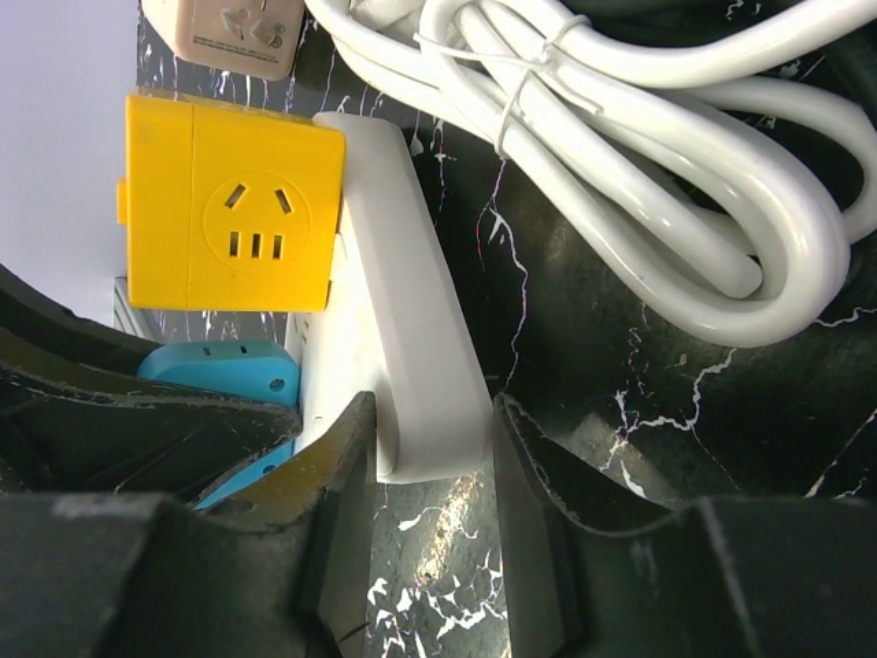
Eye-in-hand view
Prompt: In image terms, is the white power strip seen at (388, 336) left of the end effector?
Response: yes

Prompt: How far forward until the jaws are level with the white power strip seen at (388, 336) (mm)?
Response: 13 mm

